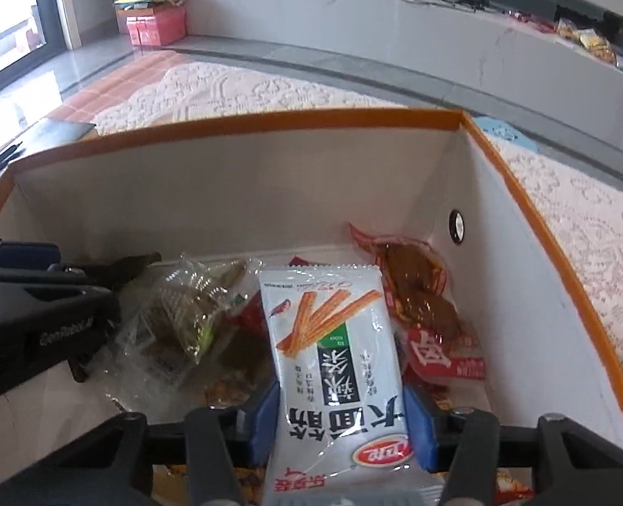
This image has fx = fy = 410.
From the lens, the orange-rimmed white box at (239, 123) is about 0.220 m away.
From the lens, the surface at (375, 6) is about 1.385 m away.
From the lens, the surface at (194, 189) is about 0.248 m away.
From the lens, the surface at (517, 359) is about 0.187 m away.
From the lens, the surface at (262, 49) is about 1.669 m away.
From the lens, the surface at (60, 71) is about 1.836 m away.
